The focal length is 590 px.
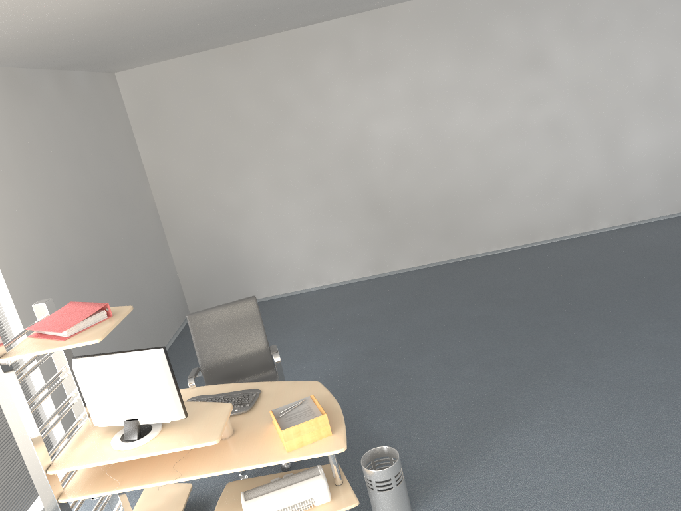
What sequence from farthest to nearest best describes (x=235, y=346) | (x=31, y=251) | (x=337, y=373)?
(x=337, y=373) → (x=31, y=251) → (x=235, y=346)

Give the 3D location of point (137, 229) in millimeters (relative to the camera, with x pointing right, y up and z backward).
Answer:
(-2198, 277, -6380)

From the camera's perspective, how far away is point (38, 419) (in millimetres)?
4208

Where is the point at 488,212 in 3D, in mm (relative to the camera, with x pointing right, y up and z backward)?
(1749, 507, -6969)

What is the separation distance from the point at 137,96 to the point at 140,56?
101 centimetres

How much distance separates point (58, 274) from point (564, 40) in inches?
220

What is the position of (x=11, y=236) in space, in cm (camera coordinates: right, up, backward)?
(-236, 14, -423)

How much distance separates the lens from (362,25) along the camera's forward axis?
21.1 feet

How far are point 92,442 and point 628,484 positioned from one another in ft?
8.97

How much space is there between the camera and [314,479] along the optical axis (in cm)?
298

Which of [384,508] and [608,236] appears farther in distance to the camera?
[608,236]

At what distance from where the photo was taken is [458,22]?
6.40m

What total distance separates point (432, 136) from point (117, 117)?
352cm

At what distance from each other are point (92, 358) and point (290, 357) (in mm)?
2818

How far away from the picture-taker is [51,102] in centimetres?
516

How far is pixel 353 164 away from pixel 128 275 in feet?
9.09

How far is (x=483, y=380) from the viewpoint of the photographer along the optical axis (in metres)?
4.37

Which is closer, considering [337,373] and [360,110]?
[337,373]

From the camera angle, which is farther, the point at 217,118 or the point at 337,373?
the point at 217,118

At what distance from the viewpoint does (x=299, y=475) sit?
9.96 ft

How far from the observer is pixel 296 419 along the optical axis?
285 centimetres

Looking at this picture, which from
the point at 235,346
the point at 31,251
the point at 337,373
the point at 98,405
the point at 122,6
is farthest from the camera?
the point at 337,373

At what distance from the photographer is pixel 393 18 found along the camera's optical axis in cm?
641
